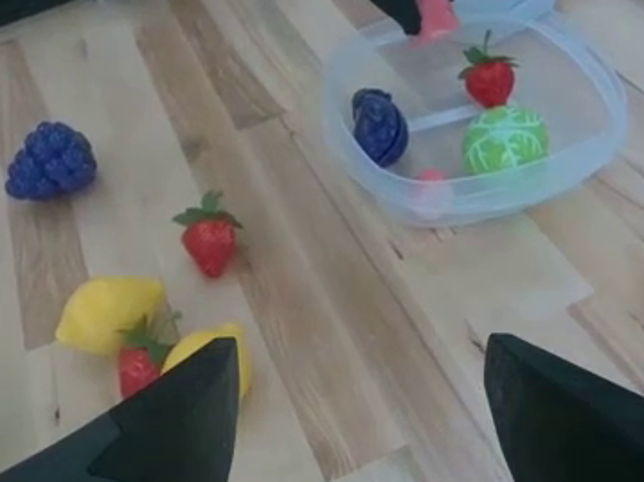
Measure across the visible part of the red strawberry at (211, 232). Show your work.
Physical size ≈ 3.7 cm
Endpoints: (193, 208), (229, 257)
Size in the image = √((229 − 193)² + (257 − 208)²) = 61 px
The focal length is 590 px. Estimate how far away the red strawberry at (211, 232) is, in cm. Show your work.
Distance from the camera = focal length × physical size ÷ size in the image = 590 × 3.7 ÷ 61 = 35.8 cm
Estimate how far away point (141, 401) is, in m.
0.08
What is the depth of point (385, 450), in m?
0.29
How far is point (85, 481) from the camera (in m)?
0.06
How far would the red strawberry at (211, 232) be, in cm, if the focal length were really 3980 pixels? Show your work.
Distance from the camera = focal length × physical size ÷ size in the image = 3980 × 3.7 ÷ 61 = 241.4 cm
